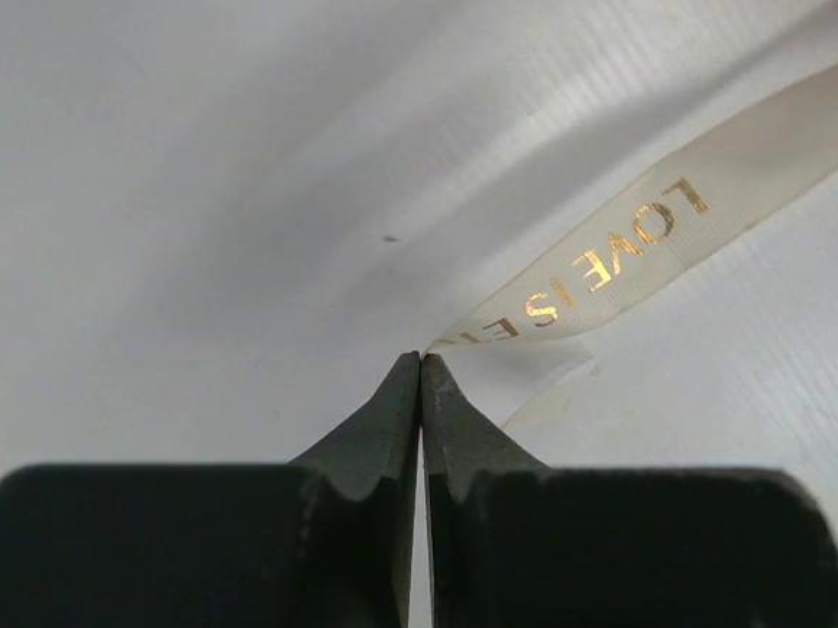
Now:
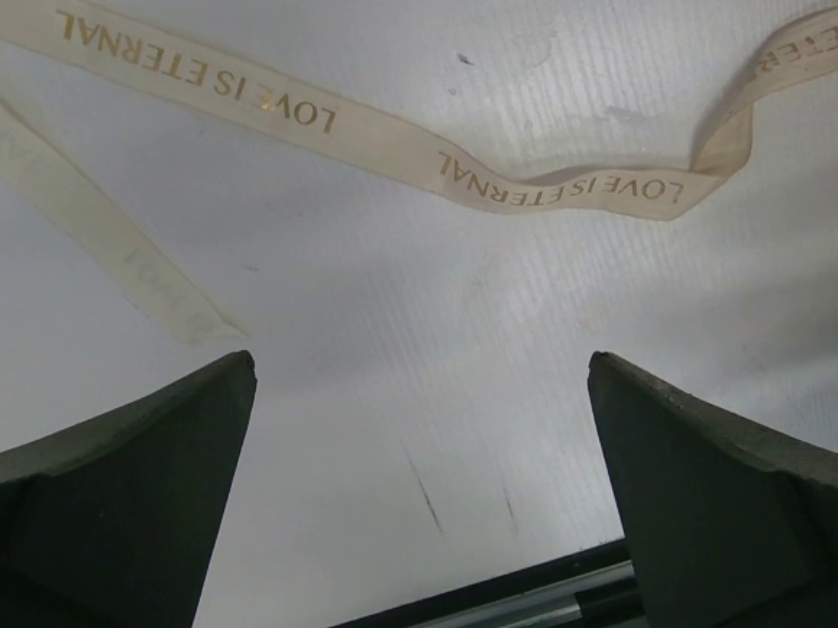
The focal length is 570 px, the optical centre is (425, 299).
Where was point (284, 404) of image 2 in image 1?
hidden
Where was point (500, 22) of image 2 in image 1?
[407, 198]
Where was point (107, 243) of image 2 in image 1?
hidden
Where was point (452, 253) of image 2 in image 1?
hidden
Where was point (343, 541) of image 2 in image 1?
out of view
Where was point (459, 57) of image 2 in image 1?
[383, 241]
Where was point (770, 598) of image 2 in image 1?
on the gripper
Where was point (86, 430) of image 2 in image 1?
on the gripper
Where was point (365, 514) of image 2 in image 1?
out of view
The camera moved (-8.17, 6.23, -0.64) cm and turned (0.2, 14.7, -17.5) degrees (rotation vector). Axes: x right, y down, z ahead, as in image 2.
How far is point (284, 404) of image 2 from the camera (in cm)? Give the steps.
Match in image 1: hidden, so can't triangulate
Depth by eye: about 28.1 cm
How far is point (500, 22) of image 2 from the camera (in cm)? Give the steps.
Match in image 1: (407, 198)
Lens distortion: small
Without the rotation = (407, 198) rotated by (-0.2, -14.7, 17.5) degrees = (291, 173)
Parallax in x = 291 - 500 = -209 px
Pixels from centre = 291 - 425 = -134 px
Depth = (focal length * move right - pixels from centre * move ahead) / parallax = (570 * (-8.17) - (-134) * (-0.64)) / (-209) = (-4656.9 - 85.76) / (-209) = -4742.66 / (-209) = 22.7 cm
